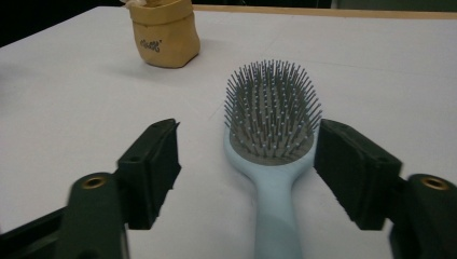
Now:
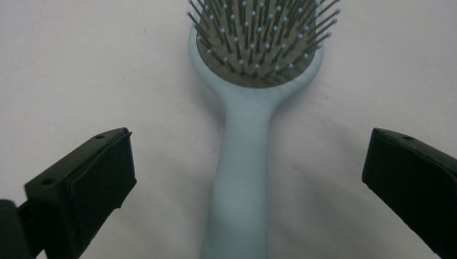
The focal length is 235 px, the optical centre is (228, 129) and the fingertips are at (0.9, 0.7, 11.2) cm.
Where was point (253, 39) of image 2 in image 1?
[269, 132]
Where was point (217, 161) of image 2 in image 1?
[254, 228]
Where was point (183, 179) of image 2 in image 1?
[227, 246]
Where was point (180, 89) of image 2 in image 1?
[218, 176]
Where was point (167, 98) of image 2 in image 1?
[209, 184]
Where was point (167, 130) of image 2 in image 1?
[210, 207]
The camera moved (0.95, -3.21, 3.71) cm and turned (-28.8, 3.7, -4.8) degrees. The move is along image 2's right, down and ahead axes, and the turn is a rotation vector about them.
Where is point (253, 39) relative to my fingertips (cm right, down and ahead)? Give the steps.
Match in image 1: (269, 132)
Lens distortion: small
Corrected for the turn = (269, 132) rotated by (28.8, -3.7, 4.8) degrees = (262, 8)
Disparity in y = 8 − 39 = -31 px
Pixels from centre = 8 − 129 = -121 px
Depth = (focal length × move down − pixels from centre × move ahead) ÷ disparity = (235 × (-3.21) − (-121) × 3.71) ÷ (-31) = (-754.35 − (-448.91)) ÷ (-31) = -305.44 ÷ (-31) = 9.9 cm
Right of the camera = (x − centre x) × depth ÷ focal length = (253 − 228) × 9.9 ÷ 235 = 1.1 cm
Down from the camera = (y − centre y) × depth ÷ focal length = (39 − 129) × 9.9 ÷ 235 = -3.8 cm
From the fingertips = (right, down, depth) − fingertips = (1.1, -3.8, 9.9) − (0.9, 0.7, 11.2) = (0.2, -4.5, -1.3) cm
Would the fingertips close on that exact spot? no
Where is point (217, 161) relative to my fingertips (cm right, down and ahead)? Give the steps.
Match in image 1: (254, 228)
Lens distortion: small
Corrected for the turn = (254, 228) rotated by (28.8, -3.7, 4.8) degrees = (234, 105)
Disparity in y = 105 − 161 = -56 px
Pixels from centre = 105 − 129 = -24 px
Depth = (focal length × move down − pixels from centre × move ahead) ÷ disparity = (235 × (-3.21) − (-24) × 3.71) ÷ (-56) = (-754.35 − (-89.04)) ÷ (-56) = -665.31 ÷ (-56) = 11.9 cm
Right of the camera = (x − centre x) × depth ÷ focal length = (217 − 228) × 11.9 ÷ 235 = -0.6 cm
Down from the camera = (y − centre y) × depth ÷ focal length = (161 − 129) × 11.9 ÷ 235 = 1.6 cm
From the fingertips = (right, down, depth) − fingertips = (-0.6, 1.6, 11.9) − (0.9, 0.7, 11.2) = (-1.5, 0.9, 0.7) cm
Would the fingertips close on that exact spot? maybe
